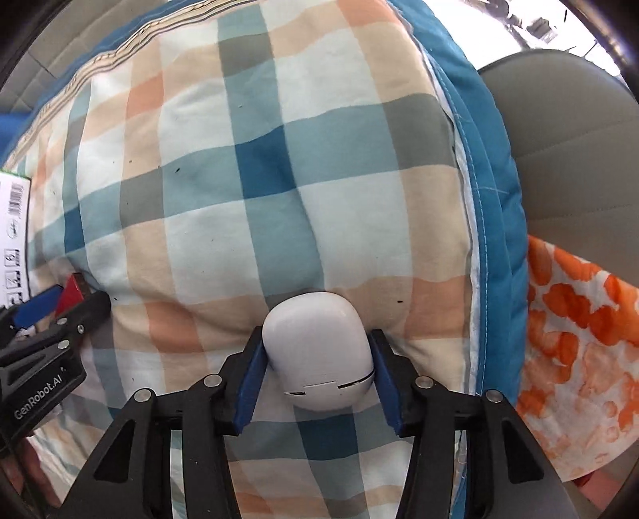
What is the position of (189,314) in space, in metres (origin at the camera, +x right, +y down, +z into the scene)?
(-0.059, 0.021, 0.103)

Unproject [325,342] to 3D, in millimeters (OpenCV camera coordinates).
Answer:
(3, 28, 92)

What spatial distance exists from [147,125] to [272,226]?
9.0 centimetres

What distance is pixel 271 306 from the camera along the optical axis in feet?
0.342

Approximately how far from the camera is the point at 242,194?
9.5cm

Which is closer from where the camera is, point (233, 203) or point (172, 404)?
point (172, 404)

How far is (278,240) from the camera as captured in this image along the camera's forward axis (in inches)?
3.85

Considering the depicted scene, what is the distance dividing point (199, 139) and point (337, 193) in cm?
6.7

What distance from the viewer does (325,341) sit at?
0.303 ft

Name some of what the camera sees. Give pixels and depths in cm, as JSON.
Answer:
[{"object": "white case", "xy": [317, 352], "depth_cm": 9.3}]

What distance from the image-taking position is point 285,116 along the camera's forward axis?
0.289ft

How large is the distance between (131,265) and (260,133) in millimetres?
86

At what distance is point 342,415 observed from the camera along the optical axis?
115 millimetres

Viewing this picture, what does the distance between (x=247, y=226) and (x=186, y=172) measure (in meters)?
0.040

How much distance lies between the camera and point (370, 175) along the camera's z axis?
0.093 meters

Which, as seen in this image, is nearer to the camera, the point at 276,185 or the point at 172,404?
the point at 172,404

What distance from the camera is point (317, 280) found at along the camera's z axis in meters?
0.103
